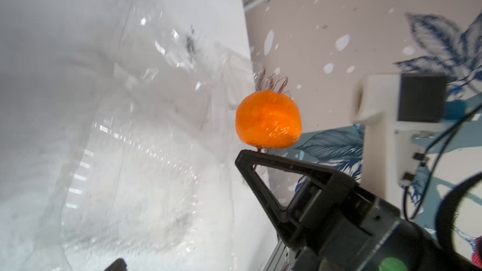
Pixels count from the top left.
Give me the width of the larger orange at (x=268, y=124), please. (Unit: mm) Around 52 mm.
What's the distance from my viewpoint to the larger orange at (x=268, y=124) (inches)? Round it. Around 6 in.
